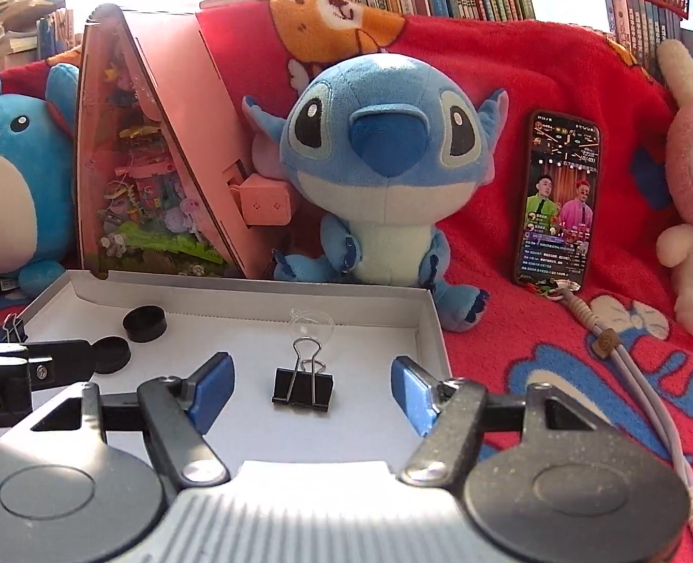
If you measured straight from the point at column 496, row 240 to the point at column 639, row 314 with a ruler, what would you get? -> 6.3 in
How far would I have to move to get from the point at column 155, row 211 to the point at column 242, row 106 in a straight line? -> 4.8 in
How far does the point at column 132, row 144 sit from the point at column 440, row 166? -> 9.0 in
From the camera, how far is the point at column 155, row 211? -> 10.9 in
For this image, is the point at column 242, row 106 less than 20 in away from the camera? Return a boolean. -> true
What's the distance from my viewpoint to the point at column 639, row 314? -> 11.0 in
Compute the depth of the point at column 132, row 144 in camera coordinates. -> 10.0 in
From where this photo was taken, how far away is the point at column 558, row 510? -> 1.7 in
